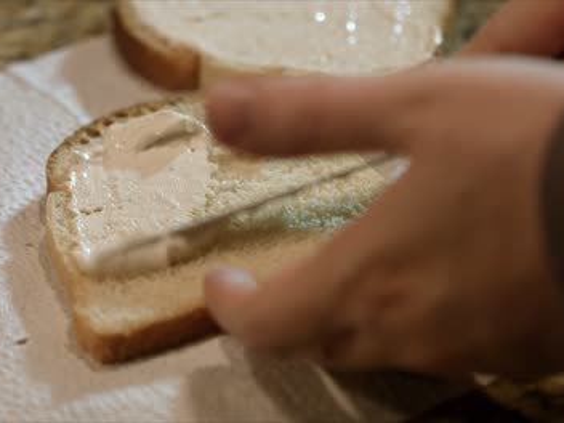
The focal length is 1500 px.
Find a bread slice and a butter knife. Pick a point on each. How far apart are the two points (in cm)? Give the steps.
Bread slice: pixel (181, 286), depth ≈ 46.0 cm
Butter knife: pixel (196, 231), depth ≈ 46.2 cm
Gap across the image ≈ 1.7 cm
Depth gap = 46.2 − 46.0 = 0.2 cm
Distance = √(gap across the image² + depth gap²) = √(1.7² + 0.2²) = 1.7 cm
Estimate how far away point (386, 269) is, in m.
0.368
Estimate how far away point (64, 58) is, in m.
0.613
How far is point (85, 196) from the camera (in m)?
0.492
